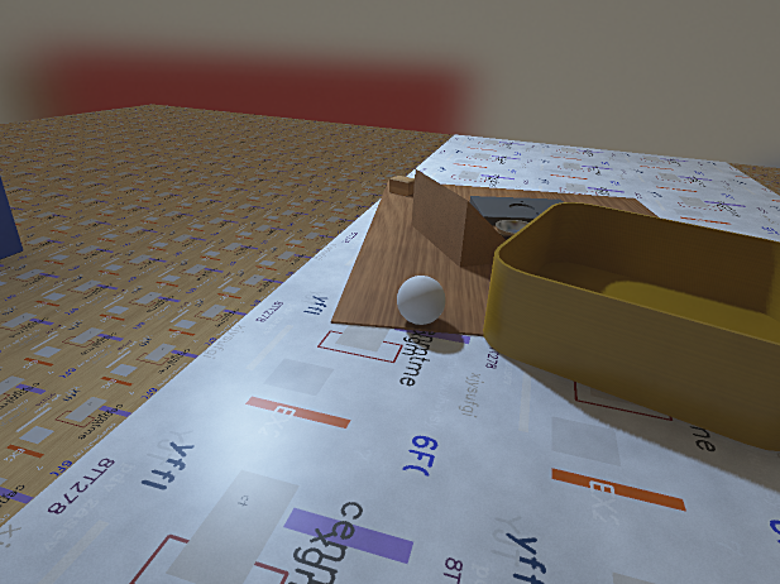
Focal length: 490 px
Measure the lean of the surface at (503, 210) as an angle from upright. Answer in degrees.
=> 89°
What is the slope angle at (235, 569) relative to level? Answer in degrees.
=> 0°
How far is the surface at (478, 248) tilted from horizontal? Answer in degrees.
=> 90°
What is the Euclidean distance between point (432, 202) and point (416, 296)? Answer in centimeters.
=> 20.2 centimetres
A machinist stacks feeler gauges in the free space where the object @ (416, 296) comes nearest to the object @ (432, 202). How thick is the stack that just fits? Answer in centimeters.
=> 10.3 centimetres
